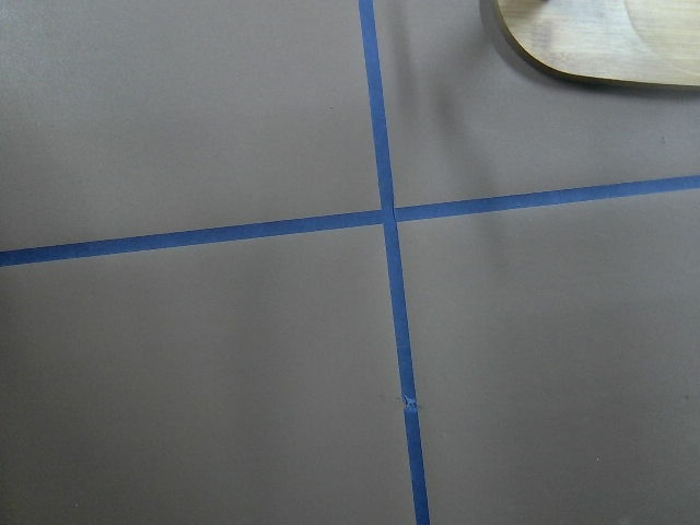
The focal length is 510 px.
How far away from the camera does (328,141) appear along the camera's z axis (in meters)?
0.349

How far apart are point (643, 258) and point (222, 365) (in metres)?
0.309

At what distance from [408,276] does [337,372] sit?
8.3cm

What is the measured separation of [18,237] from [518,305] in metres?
0.345

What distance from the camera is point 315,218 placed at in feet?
1.149

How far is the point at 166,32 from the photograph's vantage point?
13.35 inches

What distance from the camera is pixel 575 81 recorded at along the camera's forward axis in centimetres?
35.9

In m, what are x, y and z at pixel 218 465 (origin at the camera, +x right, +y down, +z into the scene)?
(-0.091, 0.138, 0.351)

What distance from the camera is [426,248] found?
356 millimetres

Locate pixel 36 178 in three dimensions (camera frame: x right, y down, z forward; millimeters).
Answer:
(-208, -58, 337)

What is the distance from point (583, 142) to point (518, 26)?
9.2 cm

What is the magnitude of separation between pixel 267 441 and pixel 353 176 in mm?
193

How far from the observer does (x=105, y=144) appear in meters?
0.339

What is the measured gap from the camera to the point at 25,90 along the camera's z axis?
334mm

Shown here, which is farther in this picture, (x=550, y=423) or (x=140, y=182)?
(x=550, y=423)

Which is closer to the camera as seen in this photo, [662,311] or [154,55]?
[154,55]

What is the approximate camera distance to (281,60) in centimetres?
34.5

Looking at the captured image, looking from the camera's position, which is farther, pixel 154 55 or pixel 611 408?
pixel 611 408

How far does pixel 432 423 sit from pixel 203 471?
16.2 centimetres

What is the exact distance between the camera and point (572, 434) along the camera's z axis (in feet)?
1.207

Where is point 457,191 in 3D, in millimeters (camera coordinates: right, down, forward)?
(75, -51, 356)
